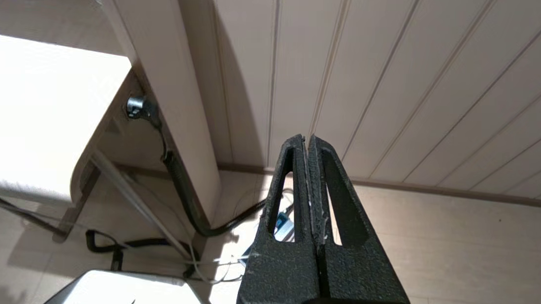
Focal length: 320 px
So how much further back is point 380,80 than point 464,48, then (cm)? Reply in plain English.
Answer: About 9.8 cm.
i need the depth for point 72,228
(in cm) Reply in plain English.
Answer: Its depth is about 108.4 cm.
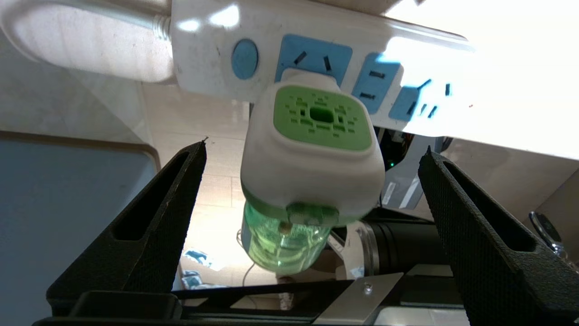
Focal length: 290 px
So how much further back is point 499,66 than point 421,39, then (cm)? Reply in plain English.
Answer: About 3.8 cm.
i need the depth for point 417,40
(in cm) Reply in plain English.
Answer: Its depth is about 15.3 cm.
